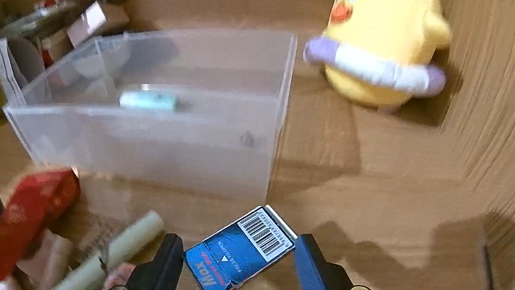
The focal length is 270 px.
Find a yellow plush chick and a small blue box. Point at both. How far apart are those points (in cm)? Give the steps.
Yellow plush chick: pixel (381, 38), depth ~ 19.5 cm
Small blue box: pixel (225, 259), depth ~ 11.8 cm
Difference in the image plane ~ 20.9 cm
Depth difference = 19.5 - 11.8 = 7.7 cm
Straight-line distance = sqrt(difference in the image plane**2 + depth difference**2) = sqrt(20.9**2 + 7.7**2) = 22.3 cm
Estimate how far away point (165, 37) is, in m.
0.269
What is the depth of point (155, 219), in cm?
17.3
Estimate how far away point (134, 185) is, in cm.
21.3
